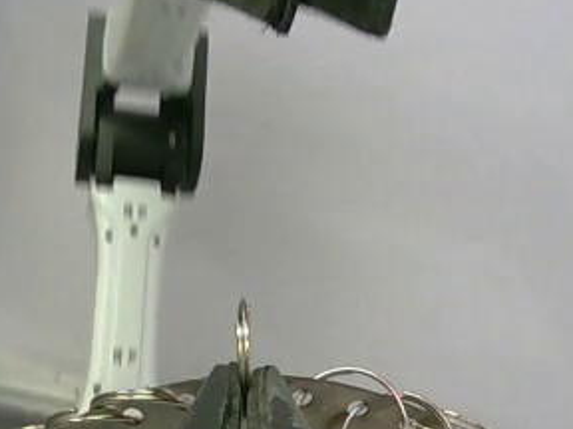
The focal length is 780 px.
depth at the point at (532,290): 31.8 in
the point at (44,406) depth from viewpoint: 31.7 in
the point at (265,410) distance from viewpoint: 4.6 in
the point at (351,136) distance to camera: 30.0 in
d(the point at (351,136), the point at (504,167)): 6.0 in
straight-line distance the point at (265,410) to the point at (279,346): 28.6 in
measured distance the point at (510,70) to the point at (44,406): 22.6 in
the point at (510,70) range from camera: 29.1 in
